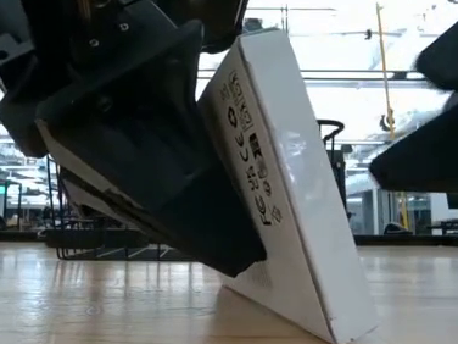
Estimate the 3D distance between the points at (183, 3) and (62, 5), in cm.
6.3
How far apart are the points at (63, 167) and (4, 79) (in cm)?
7.0
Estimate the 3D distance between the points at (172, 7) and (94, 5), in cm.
6.1
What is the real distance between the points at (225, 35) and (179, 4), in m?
0.035
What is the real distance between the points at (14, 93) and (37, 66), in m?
0.012
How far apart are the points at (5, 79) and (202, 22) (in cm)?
8.7
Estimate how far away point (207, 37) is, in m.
0.186
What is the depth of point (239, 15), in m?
0.178
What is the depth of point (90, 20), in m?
0.110
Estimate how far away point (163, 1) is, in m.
0.157
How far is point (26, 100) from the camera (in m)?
0.141
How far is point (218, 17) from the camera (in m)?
0.176
